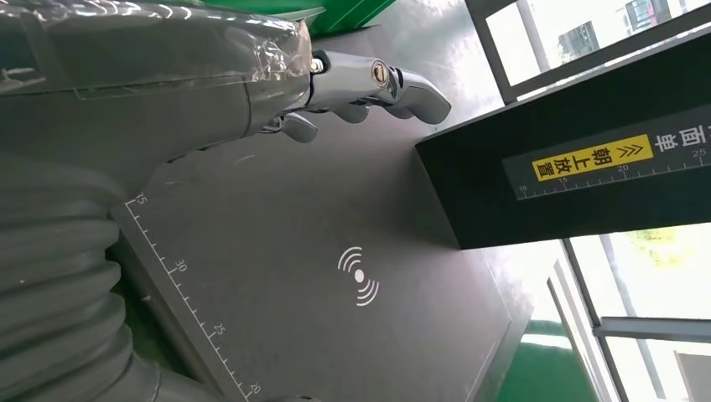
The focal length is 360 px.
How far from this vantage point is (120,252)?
0.21 m
